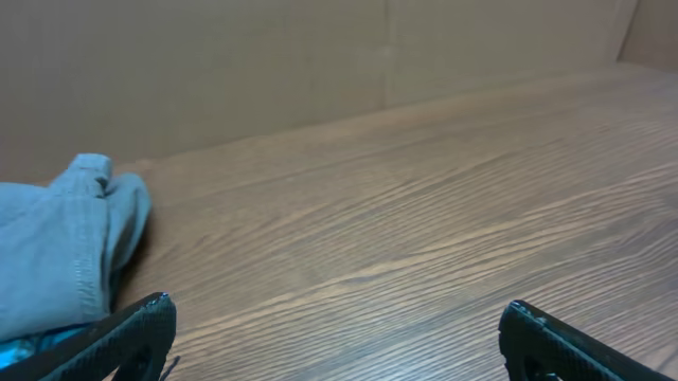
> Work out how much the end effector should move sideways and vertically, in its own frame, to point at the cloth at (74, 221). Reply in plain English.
The alignment correction needed for the cloth at (74, 221) in the gripper's own frame is 21.7cm to the left and 7.3cm down.
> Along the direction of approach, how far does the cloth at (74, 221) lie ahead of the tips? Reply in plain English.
Counting only the direction the gripper points, the cloth at (74, 221) is ahead of the jaw tips by 16.9cm.
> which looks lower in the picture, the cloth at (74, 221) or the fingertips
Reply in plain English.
The fingertips are lower in the picture.
